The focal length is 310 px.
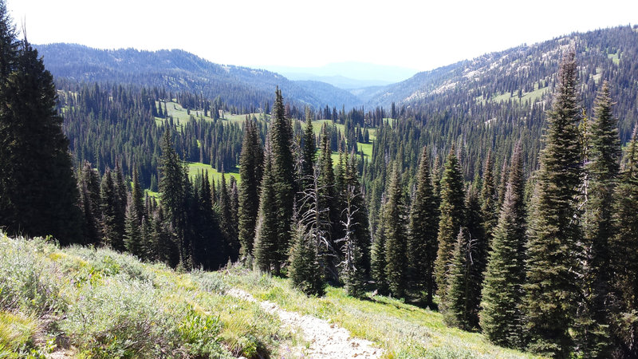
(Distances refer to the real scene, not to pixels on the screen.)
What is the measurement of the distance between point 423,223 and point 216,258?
3814 cm

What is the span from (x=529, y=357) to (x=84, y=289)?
73.4 ft

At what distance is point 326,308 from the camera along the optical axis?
1316 centimetres

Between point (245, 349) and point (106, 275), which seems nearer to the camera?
point (245, 349)

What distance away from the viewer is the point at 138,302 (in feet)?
18.7

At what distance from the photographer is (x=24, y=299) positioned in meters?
5.08

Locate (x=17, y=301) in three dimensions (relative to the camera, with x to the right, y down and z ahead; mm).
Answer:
(-4965, 2019, 5090)

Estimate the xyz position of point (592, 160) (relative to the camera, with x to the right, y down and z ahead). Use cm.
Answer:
(1802, -123, 2030)

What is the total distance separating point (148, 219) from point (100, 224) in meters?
14.1

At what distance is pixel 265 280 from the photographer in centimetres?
1820

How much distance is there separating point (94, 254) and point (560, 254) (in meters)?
24.2

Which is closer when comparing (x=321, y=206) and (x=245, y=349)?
(x=245, y=349)

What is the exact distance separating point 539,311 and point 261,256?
24.1 m

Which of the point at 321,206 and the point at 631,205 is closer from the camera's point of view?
the point at 631,205

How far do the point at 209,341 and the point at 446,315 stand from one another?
26.8 meters

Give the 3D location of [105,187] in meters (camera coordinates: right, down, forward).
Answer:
(-29.49, 1.16, 42.66)

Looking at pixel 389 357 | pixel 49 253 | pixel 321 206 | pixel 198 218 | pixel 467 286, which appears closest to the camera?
pixel 389 357

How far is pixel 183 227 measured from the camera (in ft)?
168

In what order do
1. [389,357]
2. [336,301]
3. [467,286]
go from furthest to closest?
[467,286]
[336,301]
[389,357]

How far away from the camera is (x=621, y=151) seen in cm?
1983

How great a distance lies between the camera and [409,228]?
122ft

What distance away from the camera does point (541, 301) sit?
18938 millimetres

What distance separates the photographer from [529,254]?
1998 cm
